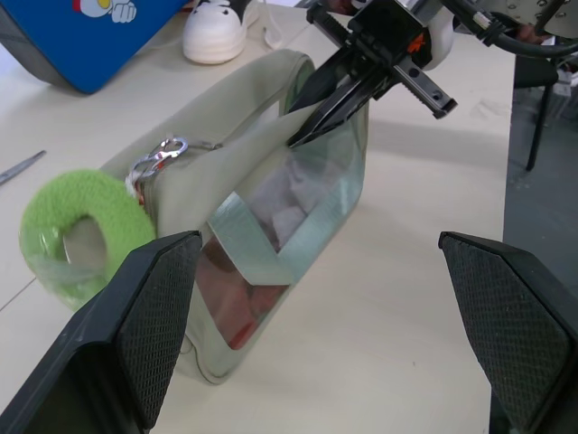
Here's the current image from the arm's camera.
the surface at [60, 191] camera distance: 5.9in.
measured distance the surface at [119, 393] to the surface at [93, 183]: 4.5in.
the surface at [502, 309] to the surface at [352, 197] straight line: 9.6in.
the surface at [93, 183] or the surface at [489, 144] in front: The surface at [93, 183].
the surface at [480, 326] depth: 3.2in.
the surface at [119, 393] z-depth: 2.4in.
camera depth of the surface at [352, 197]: 12.4in.
